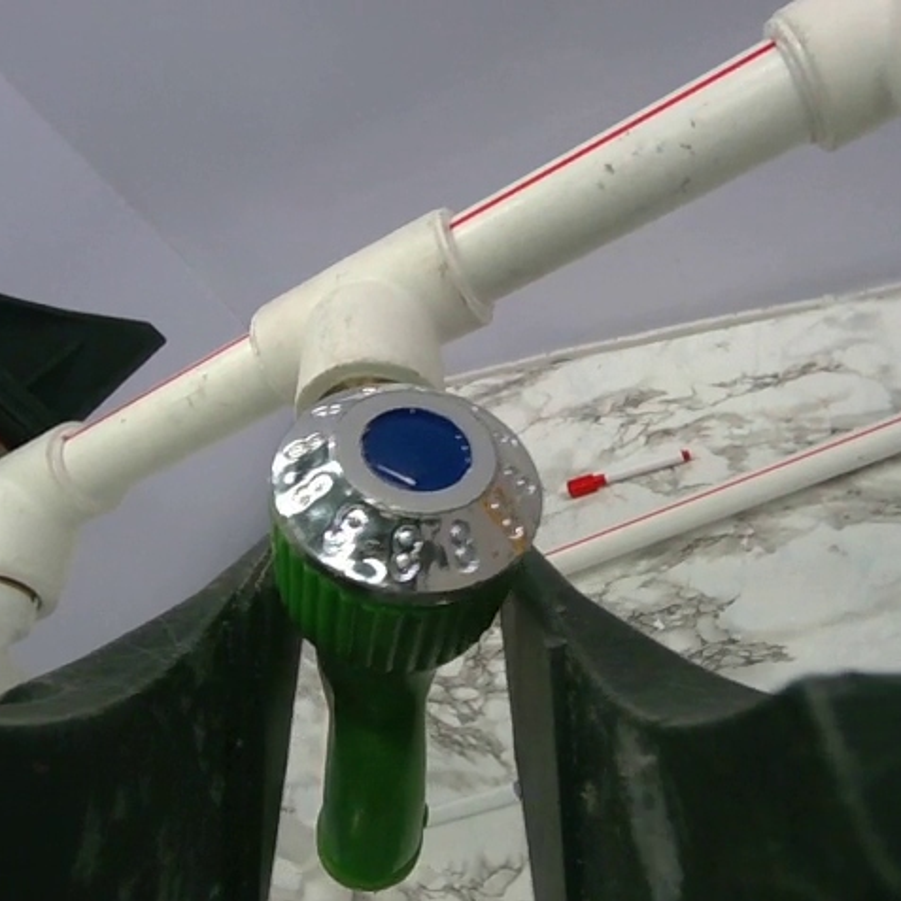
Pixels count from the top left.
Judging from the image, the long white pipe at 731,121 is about 8 cm long.
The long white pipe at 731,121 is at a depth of 16 cm.
